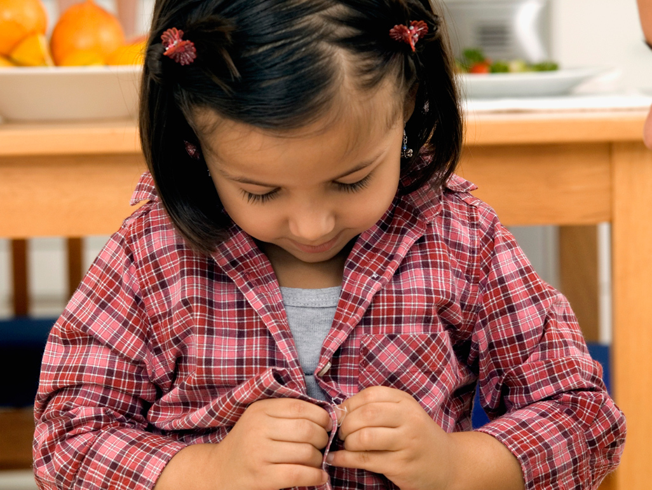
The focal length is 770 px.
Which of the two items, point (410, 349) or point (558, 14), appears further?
point (558, 14)

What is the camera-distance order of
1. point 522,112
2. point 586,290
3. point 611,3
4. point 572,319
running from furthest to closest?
point 611,3, point 586,290, point 522,112, point 572,319

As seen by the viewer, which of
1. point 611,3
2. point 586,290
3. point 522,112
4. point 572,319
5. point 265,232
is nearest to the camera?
point 265,232

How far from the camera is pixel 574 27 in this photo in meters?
2.73

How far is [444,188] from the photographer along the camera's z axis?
824 millimetres

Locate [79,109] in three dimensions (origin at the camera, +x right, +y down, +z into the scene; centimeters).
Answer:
(-34, -18, 106)

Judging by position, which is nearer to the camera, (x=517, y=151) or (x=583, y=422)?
(x=583, y=422)

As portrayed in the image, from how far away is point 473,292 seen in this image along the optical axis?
31.2 inches

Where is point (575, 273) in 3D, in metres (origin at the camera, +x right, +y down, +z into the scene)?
(0.55, 0.06, 1.71)

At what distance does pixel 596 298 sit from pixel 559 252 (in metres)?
0.16

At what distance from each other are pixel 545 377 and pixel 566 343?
0.04 metres

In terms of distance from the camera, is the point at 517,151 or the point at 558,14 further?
the point at 558,14

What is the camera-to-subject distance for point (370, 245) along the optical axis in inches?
30.7

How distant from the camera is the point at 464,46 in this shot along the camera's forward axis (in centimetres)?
277

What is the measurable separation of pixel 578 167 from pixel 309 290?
385mm

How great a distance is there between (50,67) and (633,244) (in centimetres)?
78

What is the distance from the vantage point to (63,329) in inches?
30.5

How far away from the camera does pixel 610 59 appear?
8.96 feet

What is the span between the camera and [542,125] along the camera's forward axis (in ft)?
2.94

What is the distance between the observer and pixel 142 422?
80cm

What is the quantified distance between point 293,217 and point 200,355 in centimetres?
19

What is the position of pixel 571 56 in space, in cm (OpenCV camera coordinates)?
(87, -67, 274)

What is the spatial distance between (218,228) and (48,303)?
2578 millimetres
